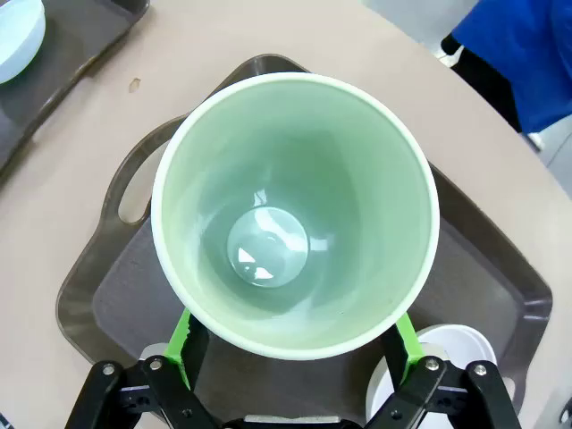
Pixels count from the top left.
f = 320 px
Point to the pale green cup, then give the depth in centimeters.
(x=296, y=179), 17 cm
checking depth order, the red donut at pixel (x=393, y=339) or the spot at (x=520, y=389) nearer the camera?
I don't see any red donut in this image.
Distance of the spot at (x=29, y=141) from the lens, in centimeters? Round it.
Somewhere near 24 cm.
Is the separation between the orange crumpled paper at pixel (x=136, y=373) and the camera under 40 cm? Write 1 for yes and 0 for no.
I'd need a view that shows the orange crumpled paper, and this one doesn't.
